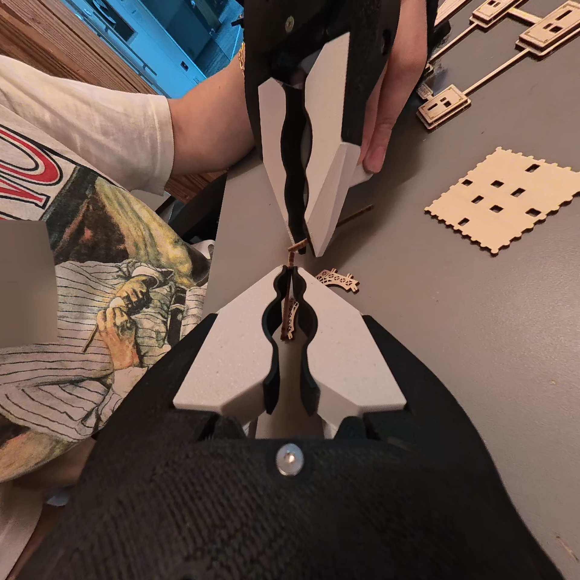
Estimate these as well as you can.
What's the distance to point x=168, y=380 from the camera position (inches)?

3 in

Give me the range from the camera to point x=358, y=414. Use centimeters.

6 cm

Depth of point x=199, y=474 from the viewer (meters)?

0.05 m

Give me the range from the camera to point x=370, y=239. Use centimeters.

16 cm

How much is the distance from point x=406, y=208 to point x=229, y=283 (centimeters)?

17 cm

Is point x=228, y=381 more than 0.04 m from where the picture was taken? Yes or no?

Yes

